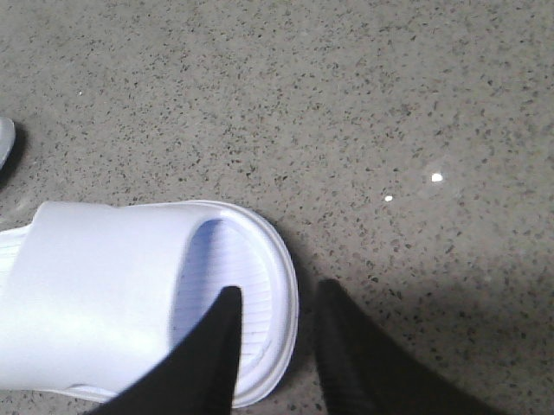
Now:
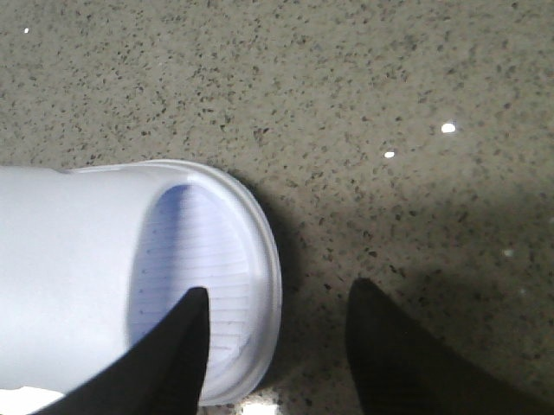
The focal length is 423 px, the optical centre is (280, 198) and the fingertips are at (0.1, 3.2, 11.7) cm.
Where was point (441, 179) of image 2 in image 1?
[431, 218]
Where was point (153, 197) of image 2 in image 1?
[192, 227]
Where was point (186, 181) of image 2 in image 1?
[219, 216]
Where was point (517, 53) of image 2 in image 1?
[492, 119]
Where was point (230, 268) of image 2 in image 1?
[254, 288]
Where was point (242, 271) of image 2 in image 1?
[264, 290]
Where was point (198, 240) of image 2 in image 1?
[227, 266]
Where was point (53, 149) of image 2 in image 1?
[99, 192]
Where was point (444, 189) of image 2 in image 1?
[434, 227]
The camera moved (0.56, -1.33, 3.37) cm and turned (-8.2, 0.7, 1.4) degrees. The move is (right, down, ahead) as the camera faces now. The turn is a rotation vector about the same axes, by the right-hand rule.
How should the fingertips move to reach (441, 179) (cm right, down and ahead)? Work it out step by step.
Match in image 1: (431, 218)
Lens distortion: small
Corrected for the turn = (431, 218) rotated by (8.2, -0.7, -1.4) degrees = (425, 154)
Parallax in y = 154 - 179 = -25 px
Pixels from centre = 154 - 198 = -44 px
Depth = (focal length · move down - pixels from centre · move ahead) / parallax = (423 · (-1.33) - (-44) · 3.37) / (-25) = (-562.59 - (-148.28)) / (-25) = -414.31 / (-25) = 16.6 cm
Right of the camera = (x - centre x) · depth / focal length = (441 - 280) · 16.6 / 423 = 6.3 cm
Down from the camera = (y - centre y) · depth / focal length = (179 - 198) · 16.6 / 423 = -0.7 cm
Offset = (right, down, depth) - fingertips = (6.3, -0.7, 16.6) - (0.1, 3.2, 11.7) = (6.2, -3.9, 4.9) cm
Between the fingers? no
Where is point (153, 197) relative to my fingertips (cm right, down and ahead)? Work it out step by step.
Match in image 1: (192, 227)
Lens distortion: small
Corrected for the turn = (192, 227) rotated by (8.2, -0.7, -1.4) degrees = (187, 169)
Parallax in x = 187 - 153 = 34 px
Pixels from centre = 187 - 280 = -93 px
Depth = (focal length · move right - pixels from centre · move ahead) / parallax = (423 · 0.56 - (-93) · 3.37) / 34 = (236.88 - (-313.41)) / 34 = 550.29 / 34 = 16.2 cm
Right of the camera = (x - centre x) · depth / focal length = (153 - 280) · 16.2 / 423 = -4.9 cm
Down from the camera = (y - centre y) · depth / focal length = (197 - 198) · 16.2 / 423 = 0.0 cm
Offset = (right, down, depth) - fingertips = (-4.9, 0.0, 16.2) - (0.1, 3.2, 11.7) = (-5.0, -3.2, 4.5) cm
Between the fingers? no
